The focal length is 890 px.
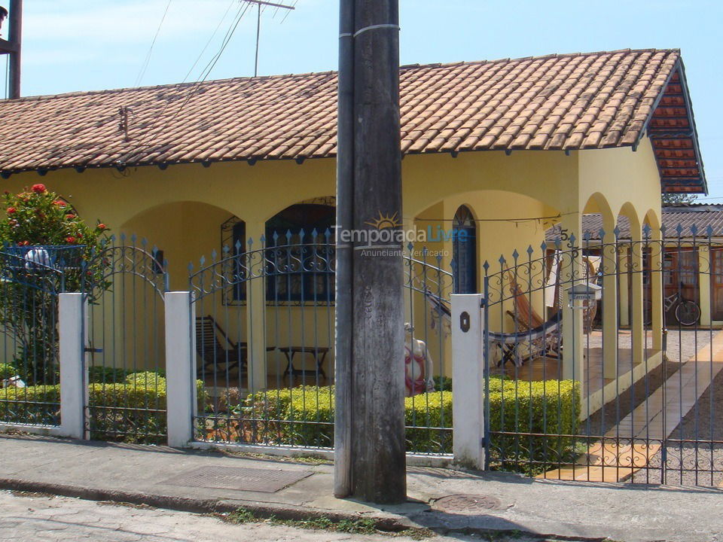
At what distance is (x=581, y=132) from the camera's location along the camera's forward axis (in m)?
9.18

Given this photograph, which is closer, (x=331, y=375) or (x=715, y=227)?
(x=331, y=375)

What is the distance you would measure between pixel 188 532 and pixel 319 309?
7.47m

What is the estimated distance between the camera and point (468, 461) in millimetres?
6700

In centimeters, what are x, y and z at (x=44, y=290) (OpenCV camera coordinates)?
(-312, 19, 898)

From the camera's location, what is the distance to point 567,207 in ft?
31.9

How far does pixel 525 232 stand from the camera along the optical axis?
607 inches

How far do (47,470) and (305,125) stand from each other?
19.1ft

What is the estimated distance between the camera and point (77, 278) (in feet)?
31.1

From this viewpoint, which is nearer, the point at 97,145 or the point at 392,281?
the point at 392,281

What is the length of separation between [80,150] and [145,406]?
516 centimetres

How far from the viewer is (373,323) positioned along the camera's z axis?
19.5 feet

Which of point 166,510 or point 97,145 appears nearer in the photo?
point 166,510

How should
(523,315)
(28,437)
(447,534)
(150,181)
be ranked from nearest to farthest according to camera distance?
(447,534)
(28,437)
(150,181)
(523,315)

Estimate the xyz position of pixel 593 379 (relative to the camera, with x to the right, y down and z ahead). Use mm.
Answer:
(3088, 1437, 11758)

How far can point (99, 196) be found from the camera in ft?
40.7

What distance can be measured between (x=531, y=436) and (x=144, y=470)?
2.98 m

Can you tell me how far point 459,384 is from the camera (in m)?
6.61

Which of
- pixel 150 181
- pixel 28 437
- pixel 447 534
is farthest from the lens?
pixel 150 181

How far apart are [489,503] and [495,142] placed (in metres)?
4.63

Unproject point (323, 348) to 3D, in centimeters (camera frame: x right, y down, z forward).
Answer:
(-52, 105, 1222)

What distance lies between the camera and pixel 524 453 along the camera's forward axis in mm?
6905

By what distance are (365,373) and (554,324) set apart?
7005 mm
